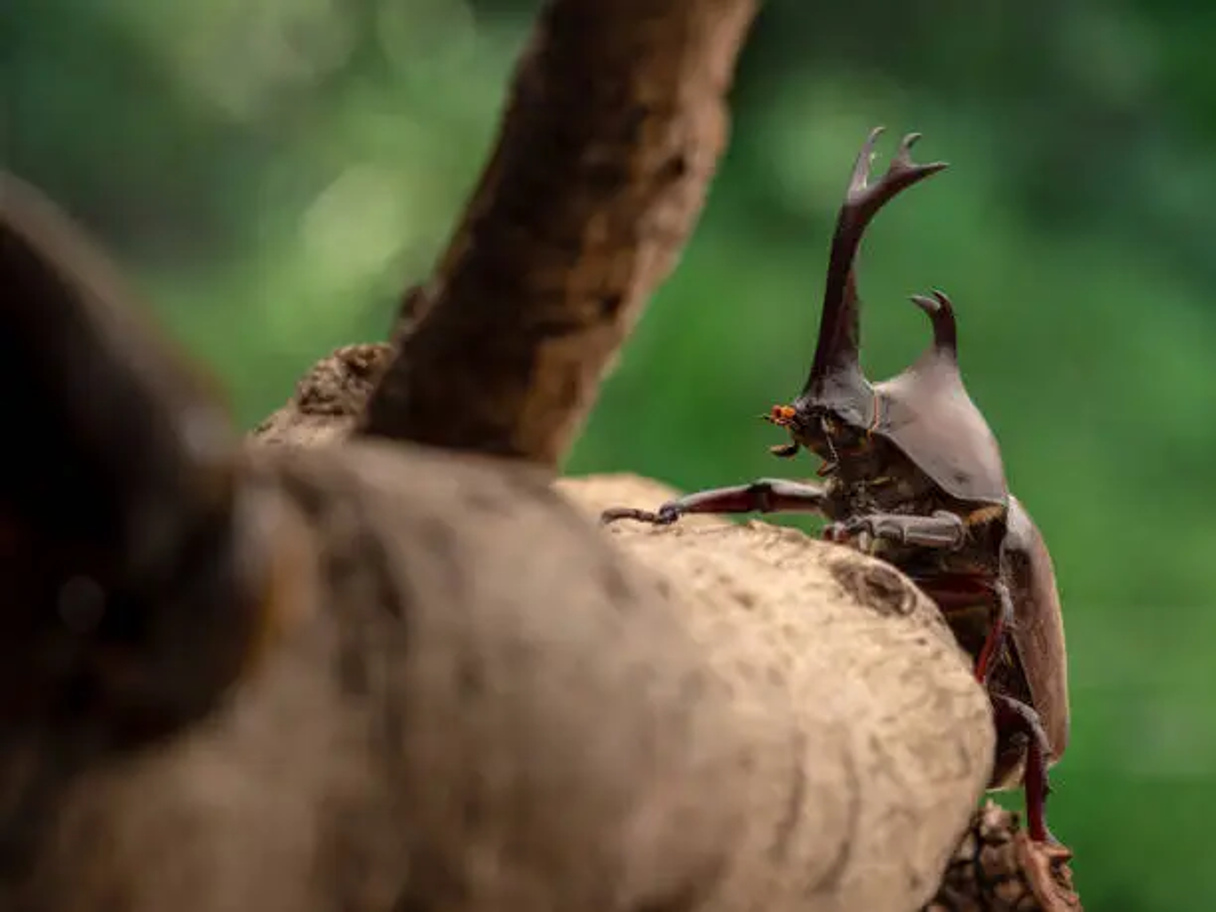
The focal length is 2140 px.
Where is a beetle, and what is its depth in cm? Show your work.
Location: (918, 497)
Edges: (853, 169), (1050, 837)
Span in the image = √((1050 - 853)² + (837 - 169)²) = 696 px
Physical span ≈ 6.8 cm
Distance = focal length × physical span / span in the image = 2140 × 6.8 / 696 = 20.9 cm
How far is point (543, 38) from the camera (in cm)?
14.9
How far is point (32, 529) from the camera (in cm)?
12.2
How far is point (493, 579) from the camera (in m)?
0.136
